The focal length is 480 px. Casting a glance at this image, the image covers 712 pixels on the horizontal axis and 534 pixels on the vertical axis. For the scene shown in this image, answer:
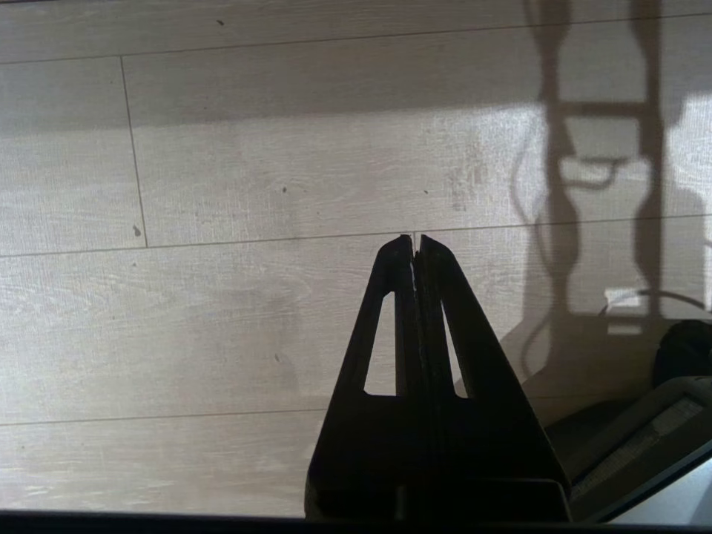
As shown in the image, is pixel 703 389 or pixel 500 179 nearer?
pixel 703 389

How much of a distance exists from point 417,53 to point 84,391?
521mm

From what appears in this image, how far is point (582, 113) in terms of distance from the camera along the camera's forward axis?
1.567 feet

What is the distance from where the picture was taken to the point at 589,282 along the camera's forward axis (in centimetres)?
51.0

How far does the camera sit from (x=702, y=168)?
0.481 metres

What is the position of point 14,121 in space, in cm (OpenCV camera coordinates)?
(-35.2, -15.0, 50.7)

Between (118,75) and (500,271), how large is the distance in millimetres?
442

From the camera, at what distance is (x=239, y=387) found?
0.551m

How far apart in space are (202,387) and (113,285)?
149mm

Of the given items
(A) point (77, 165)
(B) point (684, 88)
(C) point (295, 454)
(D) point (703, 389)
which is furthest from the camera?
(C) point (295, 454)

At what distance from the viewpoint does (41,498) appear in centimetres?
59.1

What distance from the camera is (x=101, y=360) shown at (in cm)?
55.3

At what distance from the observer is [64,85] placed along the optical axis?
0.498 meters

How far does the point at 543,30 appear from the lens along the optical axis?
1.524 ft

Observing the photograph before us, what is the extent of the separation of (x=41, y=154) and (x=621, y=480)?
0.601 m

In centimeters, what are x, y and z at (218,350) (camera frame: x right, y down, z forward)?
(-15.2, 9.2, 54.4)

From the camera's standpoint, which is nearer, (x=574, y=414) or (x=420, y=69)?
(x=420, y=69)

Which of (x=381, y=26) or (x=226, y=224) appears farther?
(x=226, y=224)

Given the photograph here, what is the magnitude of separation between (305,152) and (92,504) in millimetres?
492

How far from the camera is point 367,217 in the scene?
0.508m

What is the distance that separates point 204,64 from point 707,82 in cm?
50.1

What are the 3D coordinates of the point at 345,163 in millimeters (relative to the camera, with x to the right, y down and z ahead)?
(-10, -107, 499)

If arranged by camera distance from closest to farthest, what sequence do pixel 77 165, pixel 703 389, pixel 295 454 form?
1. pixel 703 389
2. pixel 77 165
3. pixel 295 454
